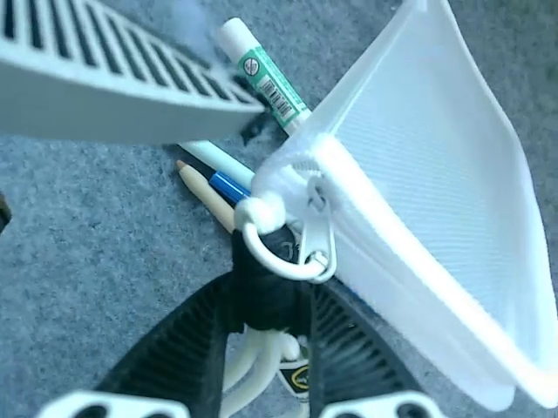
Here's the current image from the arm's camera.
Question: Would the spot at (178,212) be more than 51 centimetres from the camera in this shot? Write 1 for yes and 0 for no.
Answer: 0

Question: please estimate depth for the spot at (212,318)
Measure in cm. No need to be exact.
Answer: 10 centimetres.

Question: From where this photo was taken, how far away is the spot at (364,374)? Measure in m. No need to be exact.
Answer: 0.09 metres.

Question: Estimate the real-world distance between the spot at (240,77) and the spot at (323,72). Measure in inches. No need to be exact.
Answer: 2 inches.

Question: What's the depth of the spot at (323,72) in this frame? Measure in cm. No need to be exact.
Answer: 25 centimetres.

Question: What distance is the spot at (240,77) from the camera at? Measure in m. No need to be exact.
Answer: 0.24 metres.

